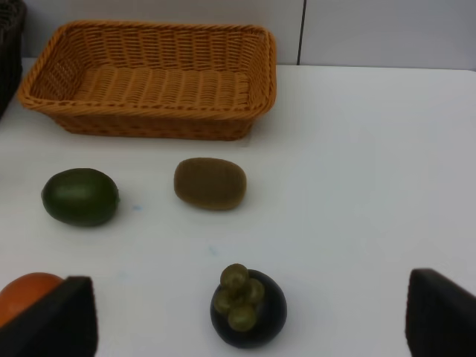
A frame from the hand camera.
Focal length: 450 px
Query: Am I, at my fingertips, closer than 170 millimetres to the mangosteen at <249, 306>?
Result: no
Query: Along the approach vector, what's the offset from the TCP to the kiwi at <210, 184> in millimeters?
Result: roughly 321 millimetres
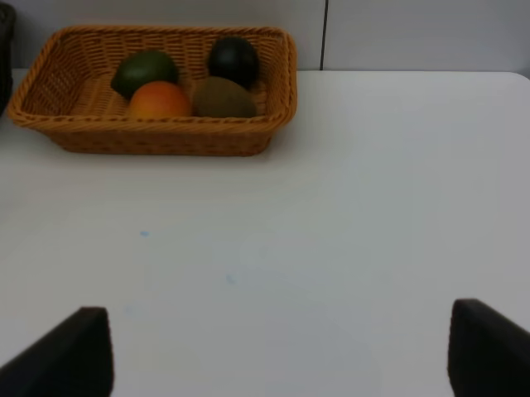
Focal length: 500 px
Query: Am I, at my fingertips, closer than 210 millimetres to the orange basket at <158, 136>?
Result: no
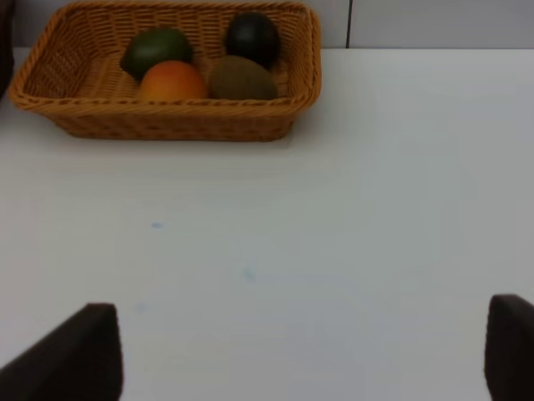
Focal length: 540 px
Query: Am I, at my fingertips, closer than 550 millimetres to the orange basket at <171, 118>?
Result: yes
